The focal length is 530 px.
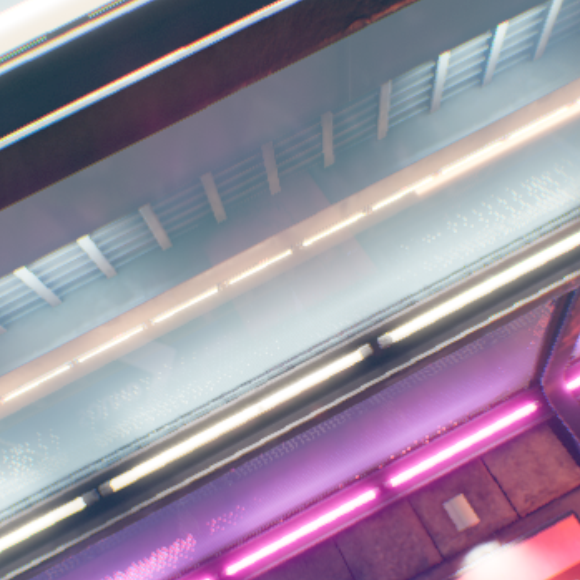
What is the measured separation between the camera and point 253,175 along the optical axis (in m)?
15.5

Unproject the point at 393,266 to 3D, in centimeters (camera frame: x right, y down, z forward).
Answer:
(614, -117, 3281)

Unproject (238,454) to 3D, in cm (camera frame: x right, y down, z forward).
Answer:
(-39, 124, 383)

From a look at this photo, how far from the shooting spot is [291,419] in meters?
4.06

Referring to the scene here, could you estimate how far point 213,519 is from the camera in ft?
24.5

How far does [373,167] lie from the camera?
16.2 m

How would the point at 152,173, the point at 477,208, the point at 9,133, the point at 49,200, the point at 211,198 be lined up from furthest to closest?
the point at 477,208, the point at 211,198, the point at 152,173, the point at 49,200, the point at 9,133

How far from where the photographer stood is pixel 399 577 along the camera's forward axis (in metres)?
6.83

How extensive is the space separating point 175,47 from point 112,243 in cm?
1381

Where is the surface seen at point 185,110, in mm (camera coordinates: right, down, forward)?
(-339, -557, 1795)

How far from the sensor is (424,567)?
6.86 m

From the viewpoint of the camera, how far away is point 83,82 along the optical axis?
1787 mm

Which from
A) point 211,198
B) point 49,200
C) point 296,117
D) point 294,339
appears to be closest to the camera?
point 49,200

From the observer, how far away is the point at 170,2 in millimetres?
1828

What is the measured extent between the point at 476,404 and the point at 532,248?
4119 millimetres

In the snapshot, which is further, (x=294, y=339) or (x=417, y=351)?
(x=294, y=339)

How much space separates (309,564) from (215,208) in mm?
10488

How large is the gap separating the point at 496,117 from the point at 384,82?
17.2 feet

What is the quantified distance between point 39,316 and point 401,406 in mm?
11323

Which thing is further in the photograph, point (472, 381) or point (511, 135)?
point (511, 135)

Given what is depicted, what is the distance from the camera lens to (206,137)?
11.5 meters

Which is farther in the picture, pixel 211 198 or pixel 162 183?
pixel 211 198

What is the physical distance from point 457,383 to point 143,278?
9.94 metres
